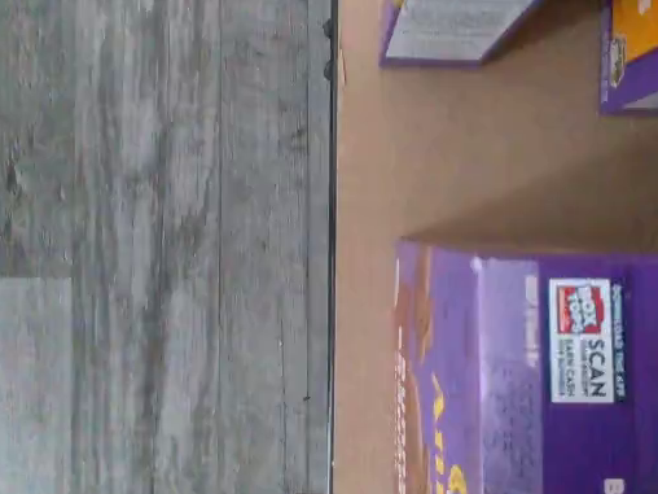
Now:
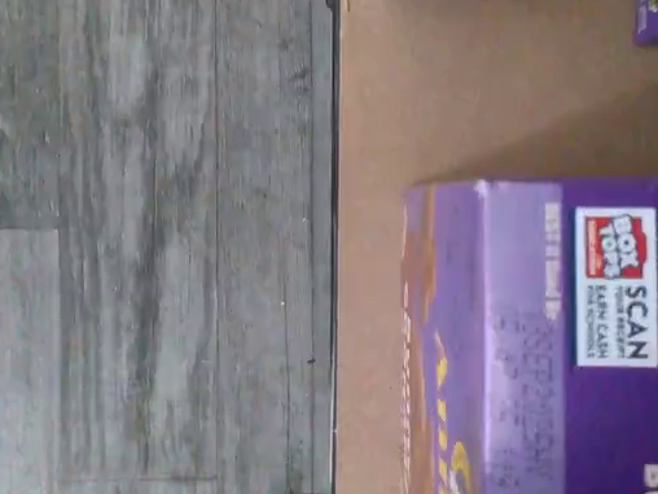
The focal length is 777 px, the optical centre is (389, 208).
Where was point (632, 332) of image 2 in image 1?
[593, 376]
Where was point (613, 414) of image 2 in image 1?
[579, 440]
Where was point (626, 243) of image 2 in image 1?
[587, 306]
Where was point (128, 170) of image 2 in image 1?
[138, 222]
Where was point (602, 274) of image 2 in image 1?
[570, 330]
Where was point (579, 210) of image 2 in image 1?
[552, 281]
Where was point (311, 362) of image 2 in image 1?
[307, 399]
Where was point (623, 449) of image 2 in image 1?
[588, 467]
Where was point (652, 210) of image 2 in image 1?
[607, 281]
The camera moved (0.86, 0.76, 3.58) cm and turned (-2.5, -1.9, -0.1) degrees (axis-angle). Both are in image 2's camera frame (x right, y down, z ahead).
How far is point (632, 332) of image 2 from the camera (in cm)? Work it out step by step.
Match in image 1: (593, 376)
Lens distortion: small
With the camera's turn undone = (593, 376) rotated by (2.5, 1.9, 0.1) degrees = (619, 343)
Disparity in x = 619 − 632 = -13 px
Pixels from centre = 619 − 389 = 230 px
Depth = (focal length × move right − pixels from centre × move ahead) / disparity = (777 × 0.86 − 230 × 3.58) / (-13) = (668.22 − 823.4) / (-13) = -155.18 / (-13) = 11.9 cm
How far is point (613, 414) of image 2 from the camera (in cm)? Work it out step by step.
Match in image 1: (579, 440)
Lens distortion: small
With the camera's turn undone = (579, 440) rotated by (2.5, 1.9, 0.1) degrees = (604, 406)
Disparity in x = 604 − 613 = -9 px, too small to triangulate
Depth by eye ≈ 12.1 cm
